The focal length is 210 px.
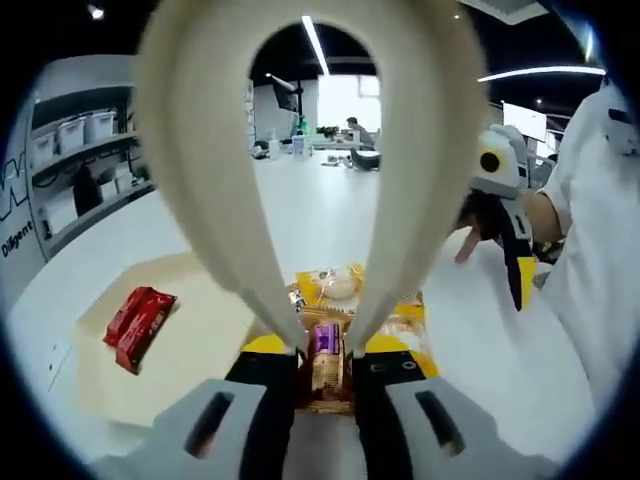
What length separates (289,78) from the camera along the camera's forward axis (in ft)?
11.934

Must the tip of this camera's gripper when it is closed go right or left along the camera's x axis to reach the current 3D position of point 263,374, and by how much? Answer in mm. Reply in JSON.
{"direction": "left", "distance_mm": 21}

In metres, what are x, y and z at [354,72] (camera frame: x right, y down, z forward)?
(0.656, -3.673, 3.545)

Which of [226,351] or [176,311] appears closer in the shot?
[226,351]

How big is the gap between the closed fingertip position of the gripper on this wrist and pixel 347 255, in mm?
142

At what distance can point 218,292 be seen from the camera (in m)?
0.187

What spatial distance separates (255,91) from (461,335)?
202.97 inches

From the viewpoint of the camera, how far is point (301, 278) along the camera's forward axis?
20.1 cm

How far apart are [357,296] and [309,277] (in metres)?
0.049

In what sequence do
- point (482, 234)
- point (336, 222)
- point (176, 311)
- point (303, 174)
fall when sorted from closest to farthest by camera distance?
point (176, 311) → point (482, 234) → point (336, 222) → point (303, 174)

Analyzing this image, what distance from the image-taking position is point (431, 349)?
5.29 inches

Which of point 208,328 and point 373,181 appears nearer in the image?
point 208,328

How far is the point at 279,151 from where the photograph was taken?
117.7 centimetres

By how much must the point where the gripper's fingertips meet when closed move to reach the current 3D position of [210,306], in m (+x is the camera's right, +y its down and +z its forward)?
(-0.106, 0.013, 0.048)

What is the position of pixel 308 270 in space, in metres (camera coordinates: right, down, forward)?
(-0.018, 0.034, 0.233)

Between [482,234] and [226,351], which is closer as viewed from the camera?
[226,351]

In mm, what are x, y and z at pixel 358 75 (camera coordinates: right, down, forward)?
(742, -3601, 3570)

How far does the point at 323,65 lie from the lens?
338.7 centimetres

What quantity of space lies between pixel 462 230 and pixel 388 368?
1.115 ft

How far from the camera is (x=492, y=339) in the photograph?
0.127m

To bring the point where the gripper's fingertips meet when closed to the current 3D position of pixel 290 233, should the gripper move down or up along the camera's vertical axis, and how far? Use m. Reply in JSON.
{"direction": "up", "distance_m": 0.060}

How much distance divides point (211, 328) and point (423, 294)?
0.202 m

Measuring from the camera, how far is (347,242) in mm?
287

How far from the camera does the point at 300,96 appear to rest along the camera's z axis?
1.723 meters

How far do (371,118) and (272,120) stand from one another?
206.7 cm

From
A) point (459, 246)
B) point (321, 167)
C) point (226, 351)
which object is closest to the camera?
point (226, 351)

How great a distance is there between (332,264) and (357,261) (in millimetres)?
30
